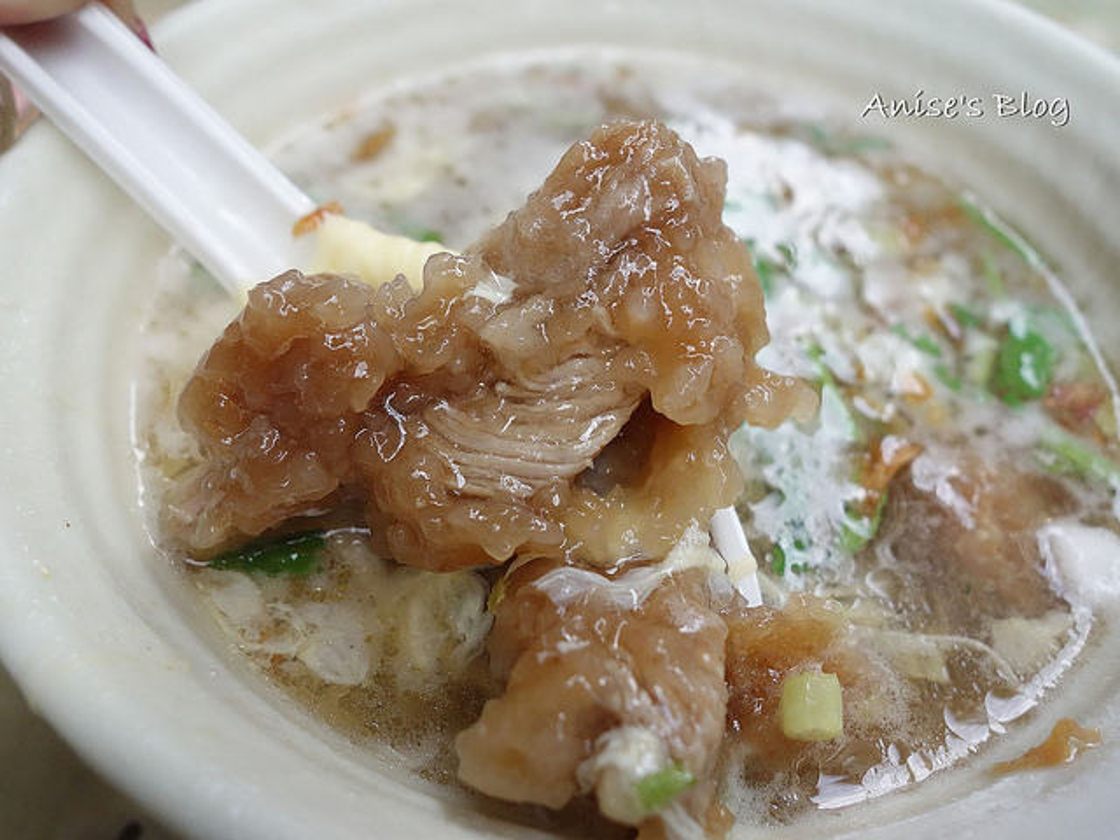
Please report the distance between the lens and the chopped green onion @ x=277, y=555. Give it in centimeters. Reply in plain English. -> The camera is separated from the chopped green onion @ x=277, y=555 by 13.5 cm.
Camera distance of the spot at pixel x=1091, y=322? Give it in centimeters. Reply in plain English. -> The depth of the spot at pixel x=1091, y=322 is 17.0 cm.
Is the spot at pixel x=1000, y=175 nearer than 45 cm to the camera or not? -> Yes
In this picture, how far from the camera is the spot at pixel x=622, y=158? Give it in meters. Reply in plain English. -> Looking through the camera, the spot at pixel x=622, y=158 is about 0.124 m away.
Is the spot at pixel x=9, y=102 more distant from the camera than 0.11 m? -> Yes
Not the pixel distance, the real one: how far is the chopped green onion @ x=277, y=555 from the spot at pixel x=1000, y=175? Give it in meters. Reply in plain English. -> The Euclidean distance from the chopped green onion @ x=277, y=555 to the spot at pixel x=1000, y=175 measures 0.112 m.
